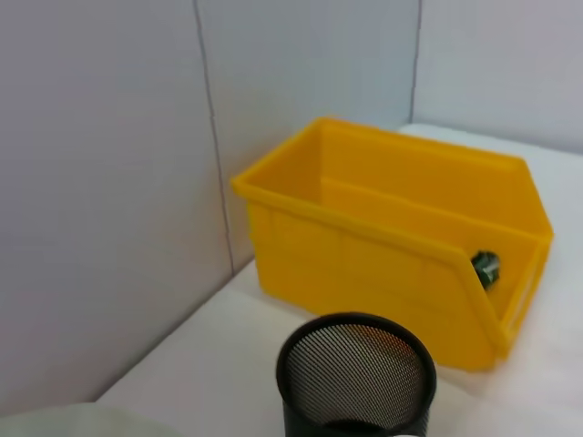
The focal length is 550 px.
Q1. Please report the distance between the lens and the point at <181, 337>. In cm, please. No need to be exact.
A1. Close to 47 cm.

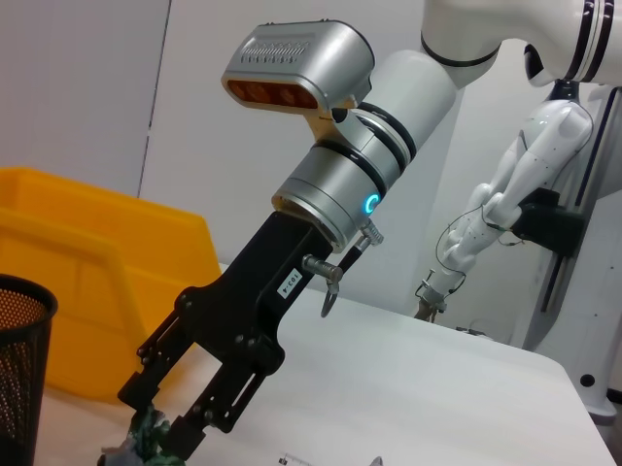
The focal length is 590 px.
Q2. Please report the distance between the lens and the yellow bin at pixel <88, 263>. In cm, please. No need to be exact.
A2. Close to 40 cm.

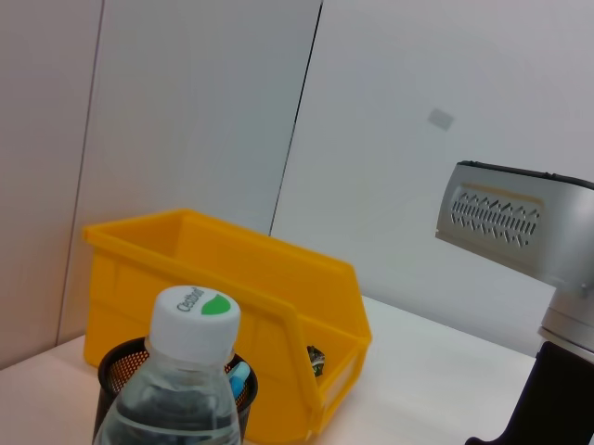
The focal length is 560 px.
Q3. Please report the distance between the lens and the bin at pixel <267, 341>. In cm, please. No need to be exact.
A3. Close to 40 cm.

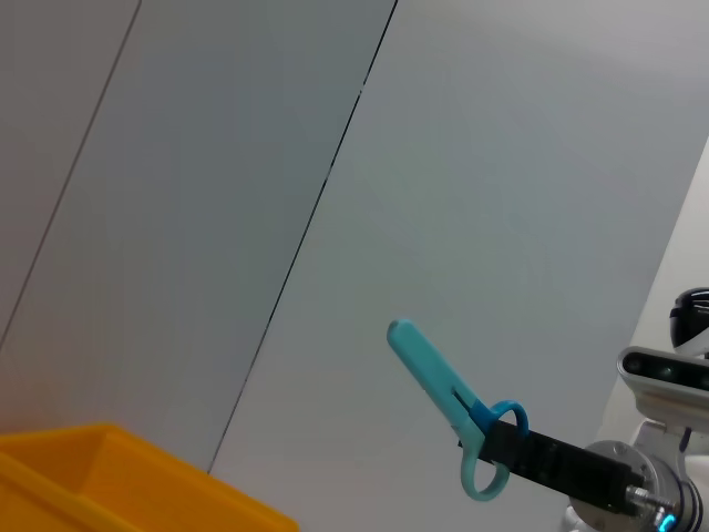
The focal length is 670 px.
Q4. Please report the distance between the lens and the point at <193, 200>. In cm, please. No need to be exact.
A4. Close to 61 cm.

